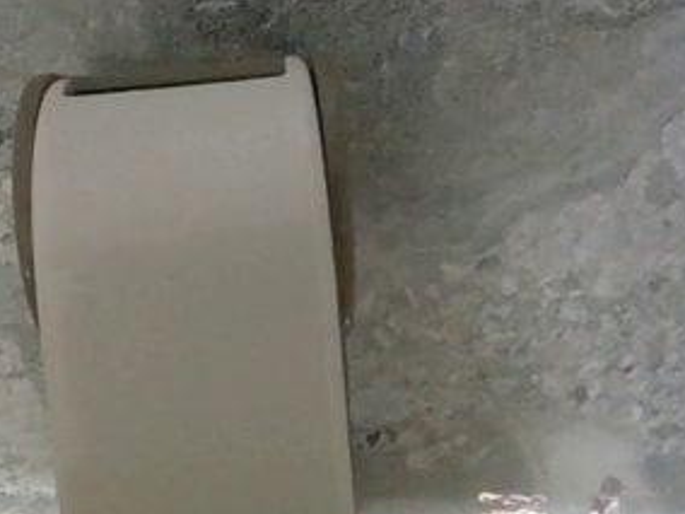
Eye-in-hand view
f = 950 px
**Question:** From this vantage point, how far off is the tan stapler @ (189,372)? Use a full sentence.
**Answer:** In camera coordinates, the tan stapler @ (189,372) has a depth of 0.068 m.

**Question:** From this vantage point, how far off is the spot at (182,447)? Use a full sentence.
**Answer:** In camera coordinates, the spot at (182,447) has a depth of 0.068 m.

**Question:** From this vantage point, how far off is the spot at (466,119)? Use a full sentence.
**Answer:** In camera coordinates, the spot at (466,119) has a depth of 0.099 m.

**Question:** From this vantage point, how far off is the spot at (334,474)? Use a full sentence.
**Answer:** In camera coordinates, the spot at (334,474) has a depth of 0.069 m.

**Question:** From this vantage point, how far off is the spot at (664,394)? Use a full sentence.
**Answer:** In camera coordinates, the spot at (664,394) has a depth of 0.108 m.

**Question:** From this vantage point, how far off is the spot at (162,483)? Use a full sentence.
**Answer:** In camera coordinates, the spot at (162,483) has a depth of 0.068 m.

